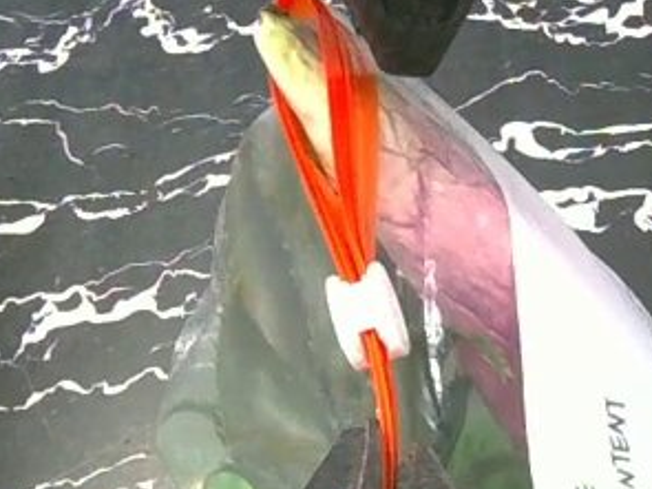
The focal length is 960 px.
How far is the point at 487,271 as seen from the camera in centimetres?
17.1

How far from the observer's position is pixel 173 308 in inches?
16.81

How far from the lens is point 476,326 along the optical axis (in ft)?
0.542

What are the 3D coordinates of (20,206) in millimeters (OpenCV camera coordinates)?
(-145, -17, 476)

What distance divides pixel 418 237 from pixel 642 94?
0.966 ft

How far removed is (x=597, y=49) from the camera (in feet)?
1.469

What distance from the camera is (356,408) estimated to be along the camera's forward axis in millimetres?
152

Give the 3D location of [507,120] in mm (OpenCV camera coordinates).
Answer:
(83, -56, 438)

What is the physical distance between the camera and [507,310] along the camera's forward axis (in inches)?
6.62

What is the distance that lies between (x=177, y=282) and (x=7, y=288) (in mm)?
83

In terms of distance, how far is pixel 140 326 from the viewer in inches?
16.77

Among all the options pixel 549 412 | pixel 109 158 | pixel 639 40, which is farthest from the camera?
pixel 109 158

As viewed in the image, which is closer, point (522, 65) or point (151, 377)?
point (151, 377)

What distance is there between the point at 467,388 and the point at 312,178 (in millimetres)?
48

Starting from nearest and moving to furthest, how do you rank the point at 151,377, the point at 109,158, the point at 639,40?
the point at 151,377 → the point at 639,40 → the point at 109,158

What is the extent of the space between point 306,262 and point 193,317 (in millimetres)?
230

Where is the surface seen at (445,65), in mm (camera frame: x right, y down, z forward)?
(58, -84, 461)

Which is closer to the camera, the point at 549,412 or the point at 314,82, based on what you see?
the point at 549,412

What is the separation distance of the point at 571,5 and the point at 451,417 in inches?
14.00

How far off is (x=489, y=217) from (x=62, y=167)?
13.60 inches

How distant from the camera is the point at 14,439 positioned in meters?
0.411

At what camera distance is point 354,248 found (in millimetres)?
159
